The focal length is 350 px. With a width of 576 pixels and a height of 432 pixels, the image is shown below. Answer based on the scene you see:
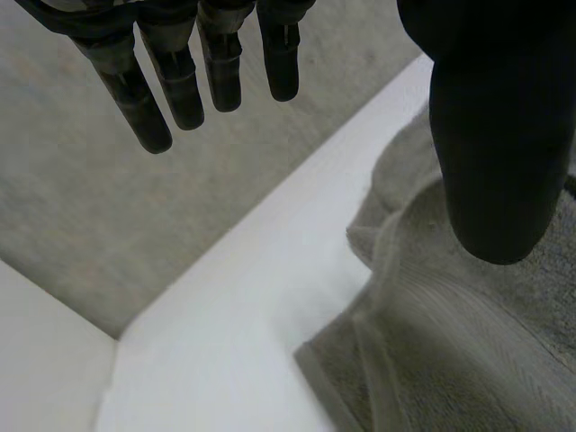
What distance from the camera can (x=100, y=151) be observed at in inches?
24.52

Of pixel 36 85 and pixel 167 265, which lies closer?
pixel 36 85

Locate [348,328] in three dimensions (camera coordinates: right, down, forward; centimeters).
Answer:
(5.2, 9.5, 30.8)

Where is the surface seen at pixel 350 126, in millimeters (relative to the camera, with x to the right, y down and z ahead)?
(127, -191, 727)

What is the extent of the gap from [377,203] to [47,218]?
569mm

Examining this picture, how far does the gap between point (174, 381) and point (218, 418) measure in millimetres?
129

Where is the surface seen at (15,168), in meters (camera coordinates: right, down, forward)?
(-0.458, -0.084, 0.587)

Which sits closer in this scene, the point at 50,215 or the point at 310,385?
the point at 310,385

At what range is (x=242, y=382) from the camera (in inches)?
13.88

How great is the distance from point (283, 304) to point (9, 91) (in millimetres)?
555

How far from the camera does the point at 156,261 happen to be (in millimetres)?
701

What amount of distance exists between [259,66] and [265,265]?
15.76 inches

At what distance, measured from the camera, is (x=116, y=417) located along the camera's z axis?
47.0 cm

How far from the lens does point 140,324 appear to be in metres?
0.670

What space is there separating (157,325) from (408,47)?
763 millimetres

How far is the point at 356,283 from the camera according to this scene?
35.2cm

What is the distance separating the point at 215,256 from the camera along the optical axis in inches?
26.70

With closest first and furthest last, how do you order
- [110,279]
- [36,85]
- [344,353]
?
1. [344,353]
2. [36,85]
3. [110,279]

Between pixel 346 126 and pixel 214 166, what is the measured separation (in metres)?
0.289

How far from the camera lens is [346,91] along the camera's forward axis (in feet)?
2.455

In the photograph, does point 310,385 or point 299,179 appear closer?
point 310,385

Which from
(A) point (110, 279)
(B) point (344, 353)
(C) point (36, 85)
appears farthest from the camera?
(A) point (110, 279)

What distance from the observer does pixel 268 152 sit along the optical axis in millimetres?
725
